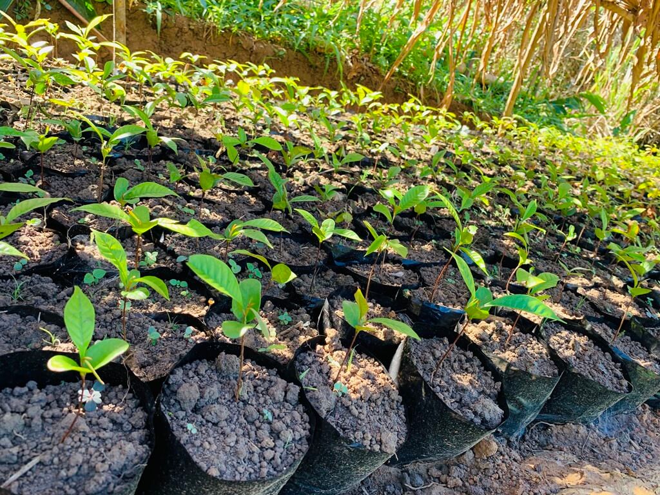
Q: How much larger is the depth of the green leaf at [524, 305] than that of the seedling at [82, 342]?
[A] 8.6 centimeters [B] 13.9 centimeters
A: [B] 13.9 centimeters
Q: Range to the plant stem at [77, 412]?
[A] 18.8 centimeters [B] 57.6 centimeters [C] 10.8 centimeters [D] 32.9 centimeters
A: [B] 57.6 centimeters
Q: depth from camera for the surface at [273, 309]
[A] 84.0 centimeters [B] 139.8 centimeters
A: [A] 84.0 centimeters
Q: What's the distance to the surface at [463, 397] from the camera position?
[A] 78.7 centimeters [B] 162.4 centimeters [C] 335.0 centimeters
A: [A] 78.7 centimeters
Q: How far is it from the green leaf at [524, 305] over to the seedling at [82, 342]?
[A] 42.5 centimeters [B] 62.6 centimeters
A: [A] 42.5 centimeters
